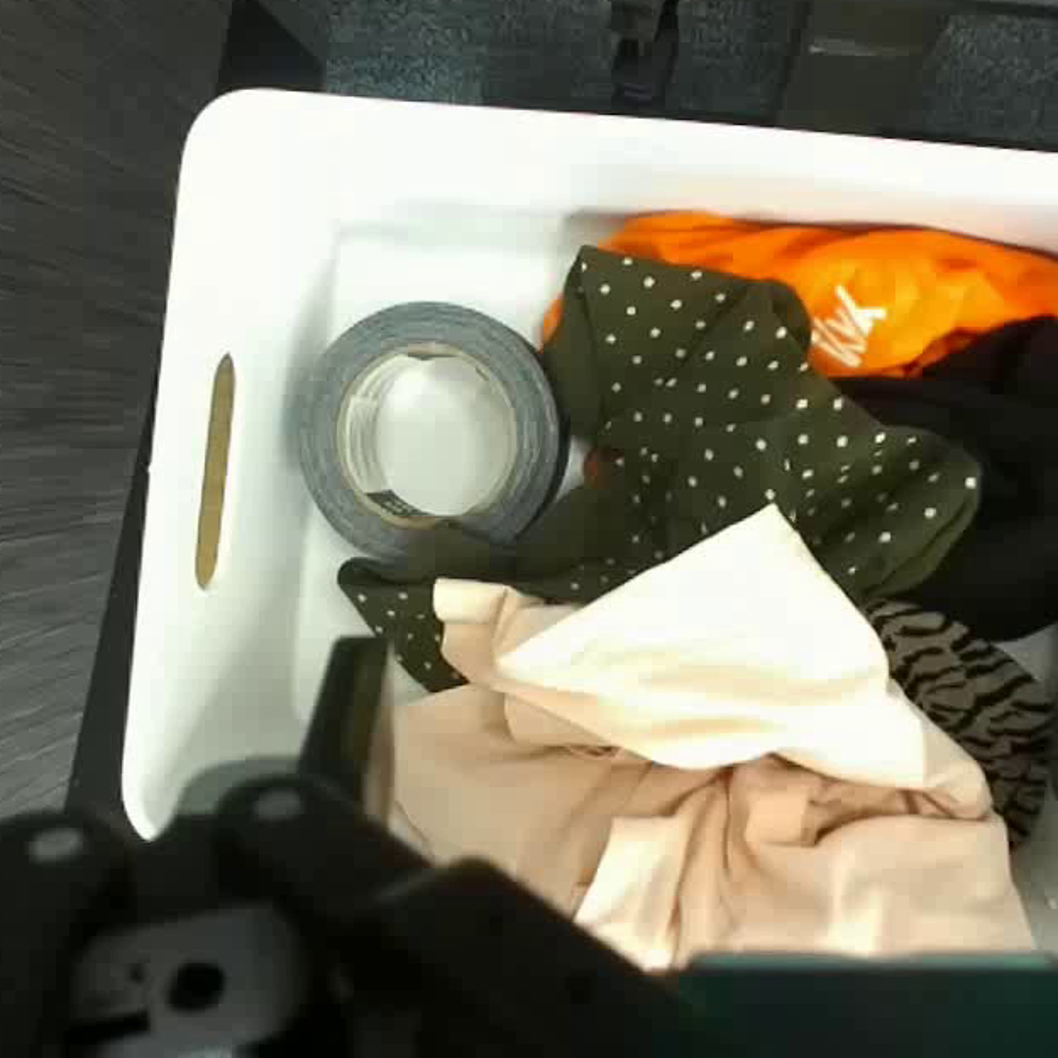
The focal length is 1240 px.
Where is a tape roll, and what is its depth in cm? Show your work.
Pixel: (417, 336)
Edges: (299, 450), (555, 405)
Apparent size = √((555 − 299)² + (450 − 405)²) = 260 px
Actual size ≈ 11.9 cm
Distance = focal length × actual size / apparent size = 1240 × 11.9 / 260 = 56.8 cm
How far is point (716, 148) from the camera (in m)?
0.430
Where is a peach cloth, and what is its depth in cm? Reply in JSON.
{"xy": [681, 759], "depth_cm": 48.6}
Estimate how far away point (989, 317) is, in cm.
51.1
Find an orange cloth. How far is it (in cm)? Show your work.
Pixel: (906, 288)
Edges: (853, 375), (863, 233)
Apparent size = √((863 − 853)² + (375 − 233)²) = 142 px
Actual size ≈ 5.8 cm
Distance = focal length × actual size / apparent size = 1240 × 5.8 / 142 = 50.6 cm
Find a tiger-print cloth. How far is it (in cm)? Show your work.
Pixel: (974, 691)
Edges: (914, 606), (1047, 790)
Apparent size = √((1047 − 914)² + (790 − 606)²) = 227 px
Actual size ≈ 9.6 cm
Distance = focal length × actual size / apparent size = 1240 × 9.6 / 227 = 52.4 cm
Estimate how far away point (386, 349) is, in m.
0.555
